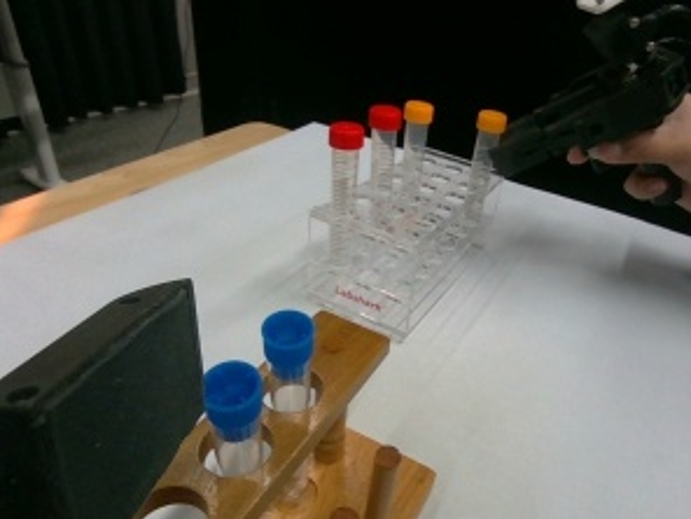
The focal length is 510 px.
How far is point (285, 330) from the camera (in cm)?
15.9
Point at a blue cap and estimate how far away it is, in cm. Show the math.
Location: (234, 386)
Endpoints: (233, 361), (233, 440)
Span in the image = 440 - 361 = 79 px
Actual span: about 2.1 cm
Depth = focal length * actual span / span in the image = 510 * 2.1 / 79 = 13.6 cm
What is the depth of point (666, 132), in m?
0.35
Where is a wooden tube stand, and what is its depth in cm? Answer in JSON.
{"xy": [239, 501], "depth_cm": 14.8}
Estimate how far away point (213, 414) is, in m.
0.13
